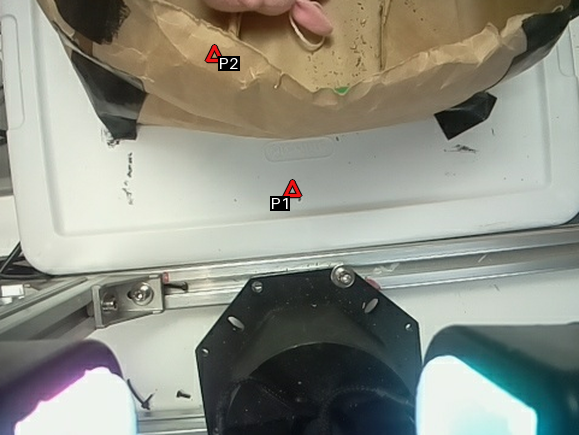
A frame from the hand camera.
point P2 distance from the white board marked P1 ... 0.143 m
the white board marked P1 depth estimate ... 0.280 m
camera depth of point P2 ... 0.146 m
